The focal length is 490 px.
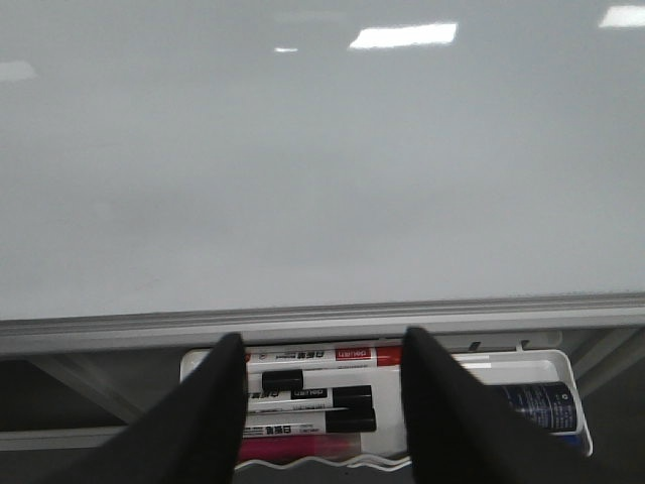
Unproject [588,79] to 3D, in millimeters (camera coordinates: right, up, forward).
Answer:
(114, 67, 218)

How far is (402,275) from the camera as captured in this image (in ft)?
0.84

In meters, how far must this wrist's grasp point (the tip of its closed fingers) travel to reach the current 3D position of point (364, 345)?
0.30

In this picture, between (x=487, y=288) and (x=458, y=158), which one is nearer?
(x=458, y=158)

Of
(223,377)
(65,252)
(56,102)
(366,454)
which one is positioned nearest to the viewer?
(223,377)

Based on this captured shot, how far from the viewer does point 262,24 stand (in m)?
0.21

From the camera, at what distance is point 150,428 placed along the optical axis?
0.07 metres

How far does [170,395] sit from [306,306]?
0.582 ft

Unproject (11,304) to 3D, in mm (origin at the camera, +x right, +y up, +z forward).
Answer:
(-163, -38, 258)

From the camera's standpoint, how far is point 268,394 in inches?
15.34

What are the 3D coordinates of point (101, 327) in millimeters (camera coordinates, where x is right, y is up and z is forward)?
(-119, -50, 263)

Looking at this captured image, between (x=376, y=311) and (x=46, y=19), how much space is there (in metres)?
0.20

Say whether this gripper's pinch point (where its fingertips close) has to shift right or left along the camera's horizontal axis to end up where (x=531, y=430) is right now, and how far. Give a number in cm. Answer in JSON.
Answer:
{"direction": "right", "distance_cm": 3.0}

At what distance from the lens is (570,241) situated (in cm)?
24.9

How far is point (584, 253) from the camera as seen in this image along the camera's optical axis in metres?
0.25

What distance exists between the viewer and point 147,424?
0.08m

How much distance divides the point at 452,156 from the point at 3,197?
0.21 m

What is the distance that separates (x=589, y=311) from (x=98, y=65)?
267mm

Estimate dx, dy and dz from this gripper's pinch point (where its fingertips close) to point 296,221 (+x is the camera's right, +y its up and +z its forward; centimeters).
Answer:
(-1.5, 3.7, 12.4)

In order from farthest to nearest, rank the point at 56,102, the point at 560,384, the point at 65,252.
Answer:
the point at 560,384, the point at 65,252, the point at 56,102

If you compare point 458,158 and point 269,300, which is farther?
point 269,300

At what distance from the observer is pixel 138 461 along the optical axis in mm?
66

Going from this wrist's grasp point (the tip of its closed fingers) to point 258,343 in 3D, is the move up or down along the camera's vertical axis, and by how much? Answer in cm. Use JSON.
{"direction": "down", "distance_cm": 2.9}

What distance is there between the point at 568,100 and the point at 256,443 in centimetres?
31.0

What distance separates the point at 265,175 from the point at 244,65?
0.163 feet

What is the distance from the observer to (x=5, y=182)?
0.23 metres
